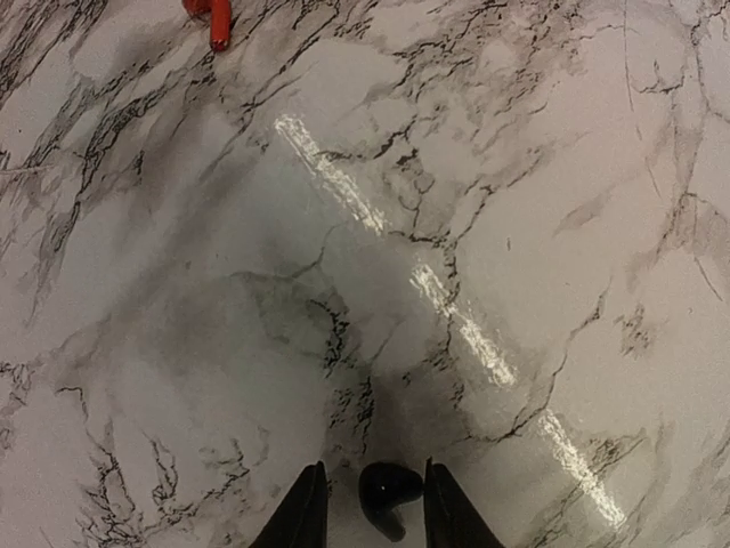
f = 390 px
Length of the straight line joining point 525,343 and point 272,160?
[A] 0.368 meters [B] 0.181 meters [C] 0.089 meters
C
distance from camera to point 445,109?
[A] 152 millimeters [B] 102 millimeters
B
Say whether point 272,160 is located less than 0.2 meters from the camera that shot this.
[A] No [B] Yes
B
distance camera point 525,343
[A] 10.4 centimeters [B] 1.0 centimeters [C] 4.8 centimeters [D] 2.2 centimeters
A
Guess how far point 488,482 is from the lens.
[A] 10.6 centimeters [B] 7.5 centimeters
A
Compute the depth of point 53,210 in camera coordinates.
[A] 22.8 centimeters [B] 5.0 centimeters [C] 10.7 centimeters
C
